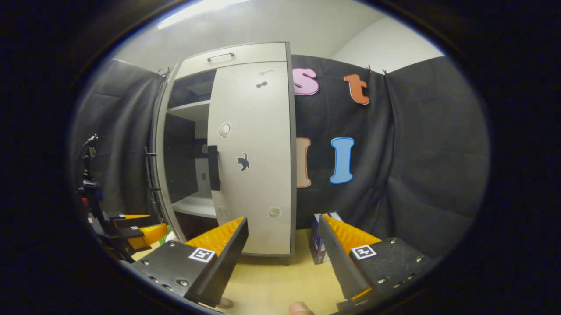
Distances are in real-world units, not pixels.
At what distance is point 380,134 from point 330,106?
1.251 ft

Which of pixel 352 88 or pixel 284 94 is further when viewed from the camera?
pixel 352 88

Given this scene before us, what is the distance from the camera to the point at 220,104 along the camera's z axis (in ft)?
1.29

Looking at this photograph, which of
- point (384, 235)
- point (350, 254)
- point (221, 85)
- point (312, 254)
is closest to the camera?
point (350, 254)

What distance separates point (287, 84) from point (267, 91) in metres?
0.07

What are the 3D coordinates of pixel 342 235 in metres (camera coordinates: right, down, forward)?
(0.054, 0.075, 0.099)

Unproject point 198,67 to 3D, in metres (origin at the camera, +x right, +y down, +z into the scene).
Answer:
(-0.341, -0.435, 0.376)

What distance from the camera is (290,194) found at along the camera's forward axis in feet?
1.35

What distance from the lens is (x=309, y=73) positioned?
2.407ft

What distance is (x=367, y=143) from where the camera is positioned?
0.77 metres

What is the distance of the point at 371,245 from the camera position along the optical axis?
6.7 cm

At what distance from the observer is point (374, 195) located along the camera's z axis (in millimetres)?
792

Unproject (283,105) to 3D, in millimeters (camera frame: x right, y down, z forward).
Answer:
(5, -189, 393)

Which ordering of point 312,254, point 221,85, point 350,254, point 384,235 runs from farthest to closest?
point 384,235, point 312,254, point 221,85, point 350,254

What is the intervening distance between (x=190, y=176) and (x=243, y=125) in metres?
0.49

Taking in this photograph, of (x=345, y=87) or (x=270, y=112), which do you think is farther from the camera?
(x=345, y=87)

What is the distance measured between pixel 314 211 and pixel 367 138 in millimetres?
622

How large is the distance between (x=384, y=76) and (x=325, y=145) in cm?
89.4

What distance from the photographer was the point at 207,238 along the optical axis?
91mm

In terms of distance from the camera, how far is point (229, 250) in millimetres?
80

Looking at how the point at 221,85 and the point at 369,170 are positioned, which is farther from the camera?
the point at 369,170

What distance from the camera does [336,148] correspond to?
77.5 cm

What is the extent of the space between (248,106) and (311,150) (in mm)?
487
